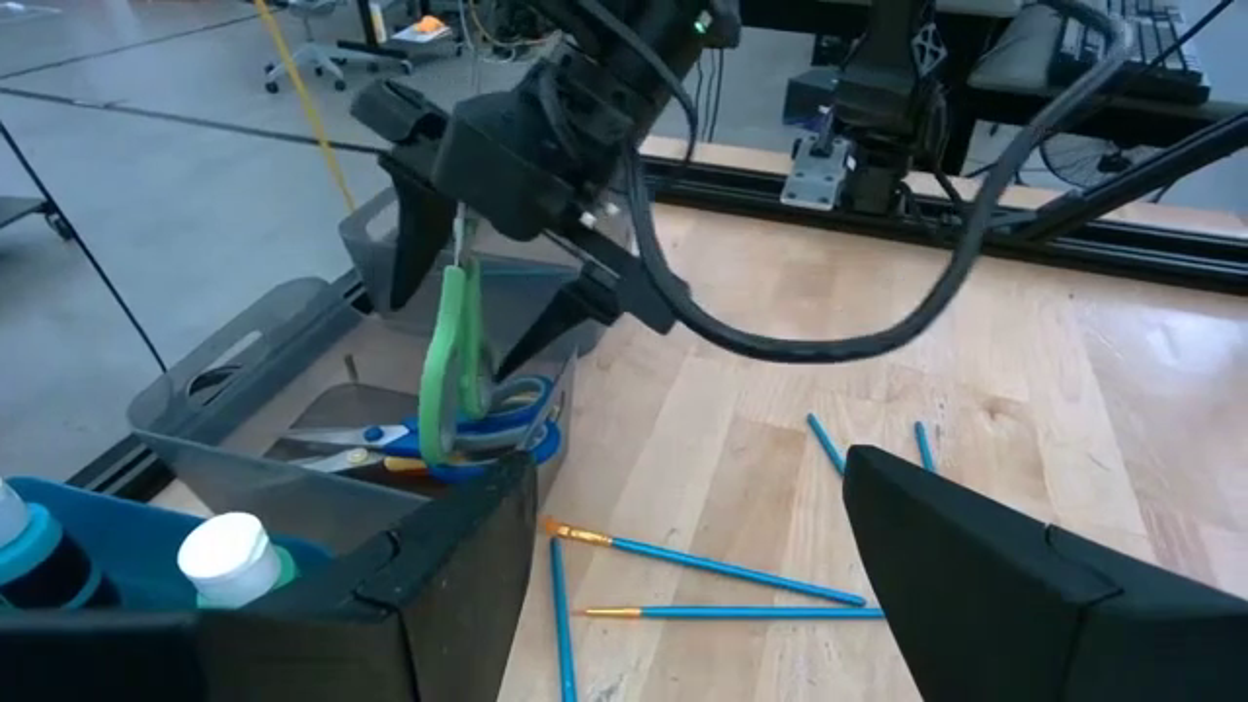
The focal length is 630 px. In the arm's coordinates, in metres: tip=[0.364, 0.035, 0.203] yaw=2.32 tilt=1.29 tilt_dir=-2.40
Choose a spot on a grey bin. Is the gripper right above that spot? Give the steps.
Grey bin: pixel (236, 418)
Spot straight below the gripper: below the image
Gap right in the image: about -0.255 m
Gap up in the image: about 0.221 m
Image right, in the arm's axes = (cos(yaw), sin(yaw)) = (cos(2.32), sin(2.32)) = (-0.681, 0.732)
Image up, in the arm's axes = (-sin(yaw), cos(yaw)) = (-0.732, -0.681)
Move = gap right * image right + gap up * image up = -0.255 * (-0.681, 0.732) + 0.221 * (-0.732, -0.681) = (0.012, -0.337) m
Goal = tip + move = (0.364, 0.035) + (0.012, -0.337) = (0.376, -0.302) m
Length of the move = sqrt(0.012^2 + (-0.337)^2) = 0.337 m
Lined up (within 0.02 m)? 0.337 >= 0.02, so no
